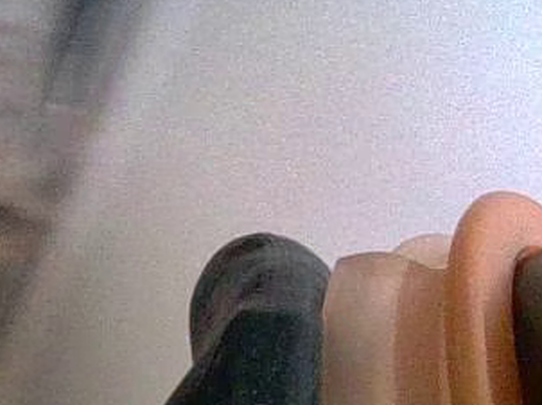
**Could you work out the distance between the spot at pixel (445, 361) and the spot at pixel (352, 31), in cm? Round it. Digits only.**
42

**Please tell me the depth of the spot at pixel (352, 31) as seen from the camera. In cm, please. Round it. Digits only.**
47

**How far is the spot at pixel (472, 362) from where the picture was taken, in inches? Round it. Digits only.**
3

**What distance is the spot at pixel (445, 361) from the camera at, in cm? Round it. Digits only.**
7

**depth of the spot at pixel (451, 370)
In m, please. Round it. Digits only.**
0.07

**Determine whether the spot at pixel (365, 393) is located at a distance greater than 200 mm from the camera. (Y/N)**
N

